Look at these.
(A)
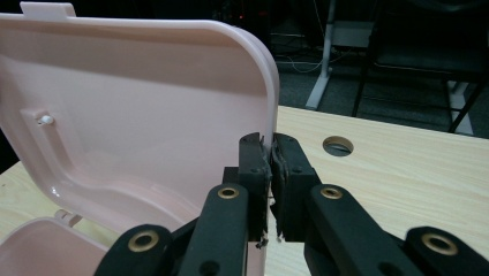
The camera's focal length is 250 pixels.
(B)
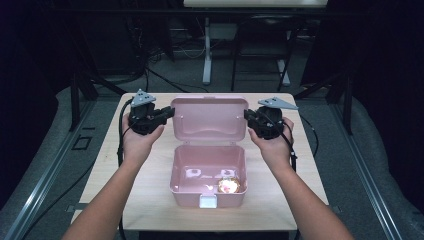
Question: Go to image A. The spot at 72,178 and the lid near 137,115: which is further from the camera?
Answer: The spot at 72,178

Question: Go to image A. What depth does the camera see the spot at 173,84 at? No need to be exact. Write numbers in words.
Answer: One hundred forty-nine millimetres

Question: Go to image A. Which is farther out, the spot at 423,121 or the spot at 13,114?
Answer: The spot at 423,121

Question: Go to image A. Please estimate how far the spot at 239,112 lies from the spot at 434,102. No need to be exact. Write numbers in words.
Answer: One thousand seven hundred forty millimetres

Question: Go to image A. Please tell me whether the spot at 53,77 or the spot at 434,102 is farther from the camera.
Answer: The spot at 434,102

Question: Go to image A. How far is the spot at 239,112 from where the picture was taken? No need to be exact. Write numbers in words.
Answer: One hundred twenty-eight millimetres

